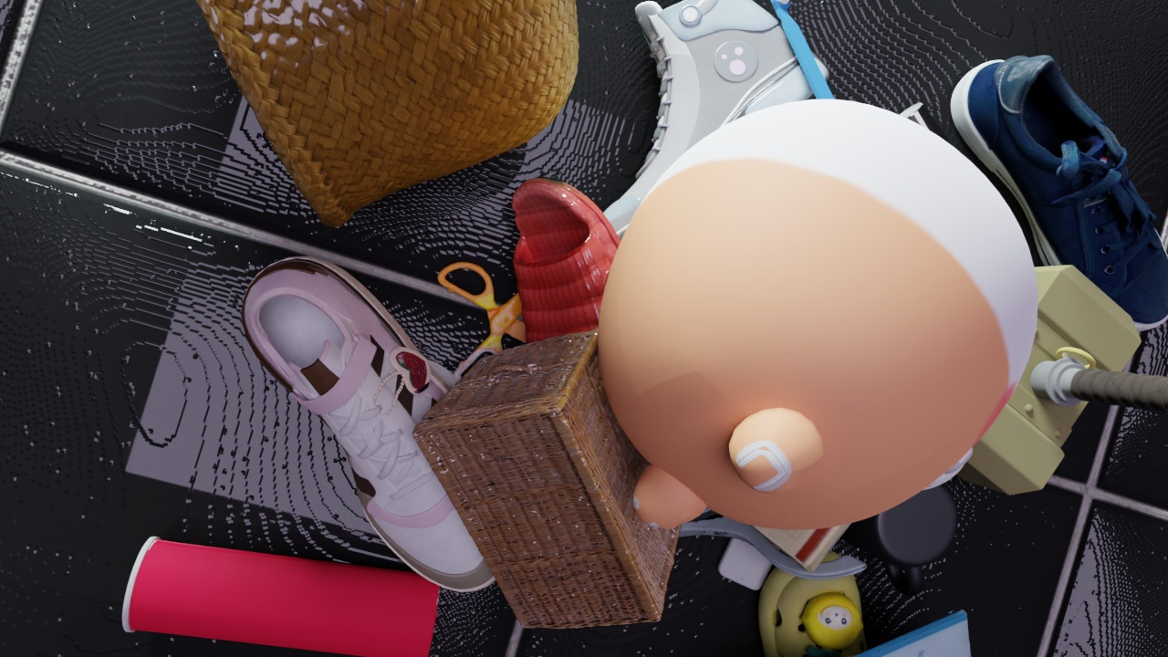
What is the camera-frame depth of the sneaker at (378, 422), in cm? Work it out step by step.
Edge pixels: (274, 261), (492, 583)
Physical span across the line of sight ≈ 27.9 cm
Span in the image = √((492 - 274)² + (583 - 261)²) = 389 px
Focal length ≈ 840 px
Depth = focal length × physical span / span in the image = 840 × 27.9 / 389 = 60.2 cm
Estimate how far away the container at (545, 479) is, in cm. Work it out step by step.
Edge pixels: (503, 350), (623, 625)
Physical span across the line of sight ≈ 21.6 cm
Span in the image = √((623 - 503)² + (625 - 350)²) = 300 px
Depth = focal length × physical span / span in the image = 840 × 21.6 / 300 = 60.5 cm
